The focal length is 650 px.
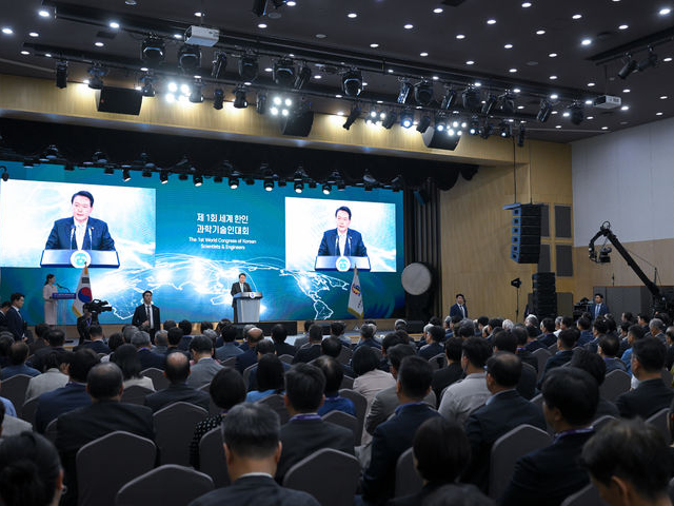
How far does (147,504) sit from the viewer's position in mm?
2349

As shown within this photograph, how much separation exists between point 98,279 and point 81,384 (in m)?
11.0

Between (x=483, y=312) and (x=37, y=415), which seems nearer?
(x=37, y=415)

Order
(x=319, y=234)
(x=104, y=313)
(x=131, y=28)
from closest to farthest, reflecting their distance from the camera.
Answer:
(x=131, y=28)
(x=104, y=313)
(x=319, y=234)

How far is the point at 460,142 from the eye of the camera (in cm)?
1536

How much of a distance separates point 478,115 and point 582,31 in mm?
2650

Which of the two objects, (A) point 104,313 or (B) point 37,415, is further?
(A) point 104,313

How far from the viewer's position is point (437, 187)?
1791cm

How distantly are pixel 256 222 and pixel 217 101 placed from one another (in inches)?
215

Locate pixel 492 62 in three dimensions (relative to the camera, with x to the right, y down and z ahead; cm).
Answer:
(275, -337, 1150)

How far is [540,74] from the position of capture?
12162 mm

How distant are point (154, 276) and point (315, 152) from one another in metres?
4.73

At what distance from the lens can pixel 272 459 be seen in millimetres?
2009

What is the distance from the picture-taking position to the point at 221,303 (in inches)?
621

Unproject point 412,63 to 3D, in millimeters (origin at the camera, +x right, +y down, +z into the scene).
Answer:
(1341, -3366, 11549)

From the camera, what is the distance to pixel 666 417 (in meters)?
3.54

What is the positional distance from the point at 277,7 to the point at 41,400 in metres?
5.48

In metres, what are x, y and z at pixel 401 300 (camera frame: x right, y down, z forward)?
(1.86, 1.38, 18.63)

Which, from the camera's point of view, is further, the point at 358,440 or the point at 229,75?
the point at 229,75

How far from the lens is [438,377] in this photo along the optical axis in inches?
205

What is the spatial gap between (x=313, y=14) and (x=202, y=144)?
5.34 m

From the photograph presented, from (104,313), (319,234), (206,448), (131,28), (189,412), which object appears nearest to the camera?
(206,448)

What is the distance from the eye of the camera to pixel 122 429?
3305 millimetres
